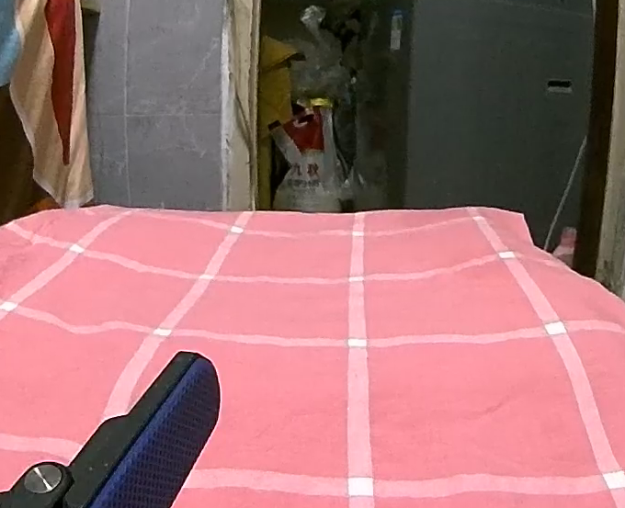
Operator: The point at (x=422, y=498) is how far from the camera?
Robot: 19.3 cm.
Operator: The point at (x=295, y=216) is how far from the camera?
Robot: 53.3 cm.
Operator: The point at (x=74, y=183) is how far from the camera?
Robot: 68.7 cm.
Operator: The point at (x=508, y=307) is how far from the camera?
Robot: 31.1 cm.
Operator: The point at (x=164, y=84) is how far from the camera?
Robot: 82.9 cm.
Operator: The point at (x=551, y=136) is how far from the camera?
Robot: 128.4 cm.
